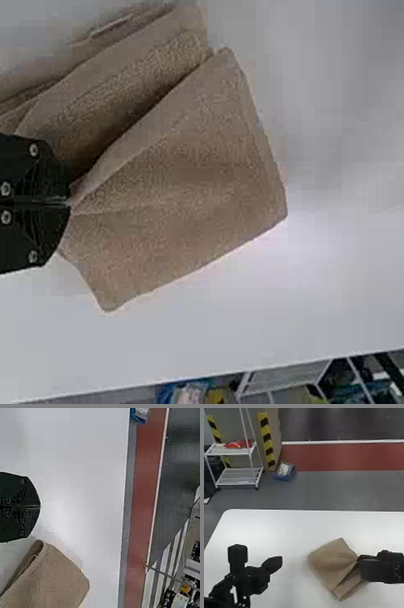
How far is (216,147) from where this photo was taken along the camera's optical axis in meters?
0.290

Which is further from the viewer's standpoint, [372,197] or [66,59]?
[372,197]

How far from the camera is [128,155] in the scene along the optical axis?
0.821 feet

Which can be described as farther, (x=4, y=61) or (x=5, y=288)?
(x=5, y=288)

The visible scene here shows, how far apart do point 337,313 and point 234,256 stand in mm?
212

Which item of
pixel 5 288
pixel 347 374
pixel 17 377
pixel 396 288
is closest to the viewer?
pixel 5 288

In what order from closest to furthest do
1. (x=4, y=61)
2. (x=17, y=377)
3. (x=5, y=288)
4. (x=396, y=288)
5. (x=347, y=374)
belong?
(x=4, y=61), (x=5, y=288), (x=17, y=377), (x=396, y=288), (x=347, y=374)

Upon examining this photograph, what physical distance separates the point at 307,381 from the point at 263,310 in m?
2.107

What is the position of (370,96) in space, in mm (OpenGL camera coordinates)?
(148, 93, -324)

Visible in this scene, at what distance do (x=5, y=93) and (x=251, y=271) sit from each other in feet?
0.967

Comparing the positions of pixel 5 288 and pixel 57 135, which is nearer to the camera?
pixel 57 135

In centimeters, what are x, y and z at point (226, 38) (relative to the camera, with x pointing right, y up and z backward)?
(1.7, 11.8, -26.1)

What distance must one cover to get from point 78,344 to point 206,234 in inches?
7.91

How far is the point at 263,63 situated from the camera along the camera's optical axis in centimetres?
27.9

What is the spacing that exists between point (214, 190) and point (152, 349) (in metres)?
0.237

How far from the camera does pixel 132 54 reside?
0.778 ft

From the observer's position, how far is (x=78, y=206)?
270 millimetres

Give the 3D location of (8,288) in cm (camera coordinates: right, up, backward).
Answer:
(-17.9, -8.0, -33.2)

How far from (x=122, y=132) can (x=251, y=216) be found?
0.140 metres

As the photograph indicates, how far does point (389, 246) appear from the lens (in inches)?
17.79

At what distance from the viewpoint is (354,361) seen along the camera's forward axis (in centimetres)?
235.2

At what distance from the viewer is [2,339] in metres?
0.364

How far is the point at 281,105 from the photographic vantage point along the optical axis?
0.304 metres
